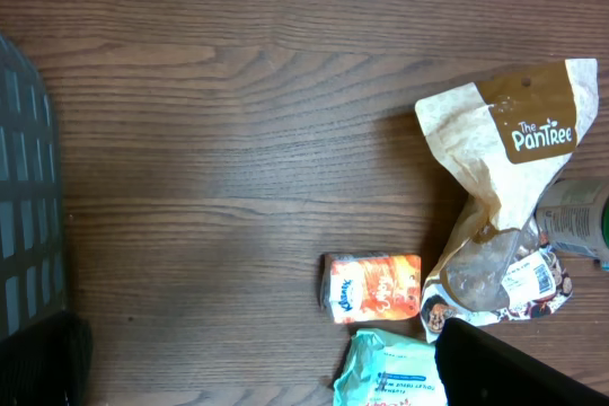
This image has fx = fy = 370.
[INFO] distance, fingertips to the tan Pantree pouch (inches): 9.6
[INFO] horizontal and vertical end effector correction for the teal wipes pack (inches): 4.2 to the right, 7.2 down
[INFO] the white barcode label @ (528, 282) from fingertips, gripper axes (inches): 8.8 to the right, 4.7 down, 6.8 forward
